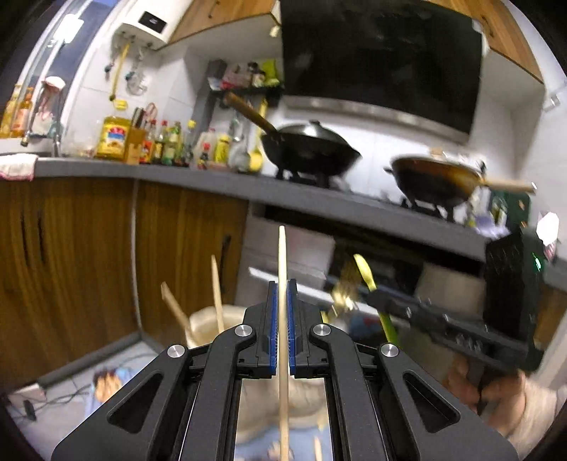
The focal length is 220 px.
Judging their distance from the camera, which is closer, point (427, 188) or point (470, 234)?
point (470, 234)

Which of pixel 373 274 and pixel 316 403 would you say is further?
pixel 373 274

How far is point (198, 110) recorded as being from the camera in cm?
105.7

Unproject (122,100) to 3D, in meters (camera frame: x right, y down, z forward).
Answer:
(-0.809, -0.667, 0.710)

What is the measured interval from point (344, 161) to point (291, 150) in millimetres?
174

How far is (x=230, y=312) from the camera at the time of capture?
0.684ft

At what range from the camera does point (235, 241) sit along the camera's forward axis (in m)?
0.496

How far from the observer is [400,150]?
81.1cm

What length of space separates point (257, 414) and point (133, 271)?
0.767 metres

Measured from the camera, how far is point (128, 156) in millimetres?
851

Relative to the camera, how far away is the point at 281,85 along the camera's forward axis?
34.55 inches

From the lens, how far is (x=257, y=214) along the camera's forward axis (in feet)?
1.721

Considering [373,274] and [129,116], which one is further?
[129,116]

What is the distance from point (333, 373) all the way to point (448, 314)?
173 millimetres

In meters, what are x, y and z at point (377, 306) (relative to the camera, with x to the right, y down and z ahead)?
(0.076, 0.059, 0.159)

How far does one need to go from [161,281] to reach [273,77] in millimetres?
1004

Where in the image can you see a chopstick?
(282, 262)

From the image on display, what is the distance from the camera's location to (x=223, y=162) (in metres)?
1.087
